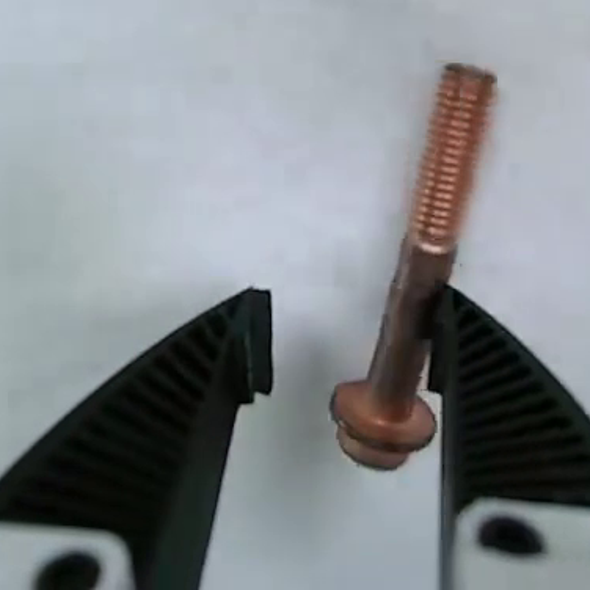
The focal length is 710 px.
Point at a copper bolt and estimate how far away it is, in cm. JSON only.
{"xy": [383, 421], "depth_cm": 13.4}
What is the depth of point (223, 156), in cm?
13.5
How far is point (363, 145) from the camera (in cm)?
13.0
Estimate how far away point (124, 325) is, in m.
0.153
